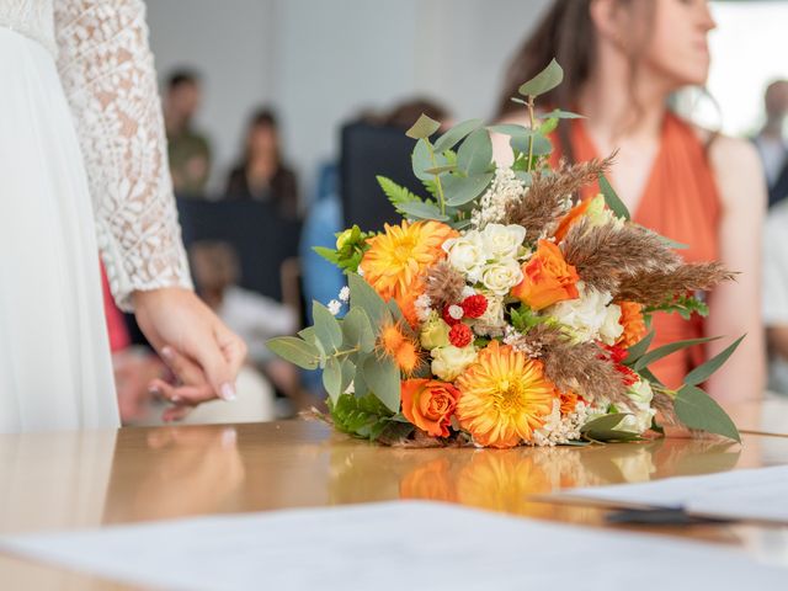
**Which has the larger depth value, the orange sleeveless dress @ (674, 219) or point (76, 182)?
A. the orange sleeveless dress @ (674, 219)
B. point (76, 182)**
A. the orange sleeveless dress @ (674, 219)

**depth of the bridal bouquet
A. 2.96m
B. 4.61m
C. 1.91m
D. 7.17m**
C. 1.91m

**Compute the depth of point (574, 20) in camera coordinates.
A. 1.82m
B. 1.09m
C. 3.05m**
C. 3.05m

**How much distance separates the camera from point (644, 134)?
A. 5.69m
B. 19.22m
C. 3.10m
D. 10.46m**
C. 3.10m

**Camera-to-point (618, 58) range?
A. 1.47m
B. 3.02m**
B. 3.02m

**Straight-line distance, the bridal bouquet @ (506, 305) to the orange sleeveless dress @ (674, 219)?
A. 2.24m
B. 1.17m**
B. 1.17m

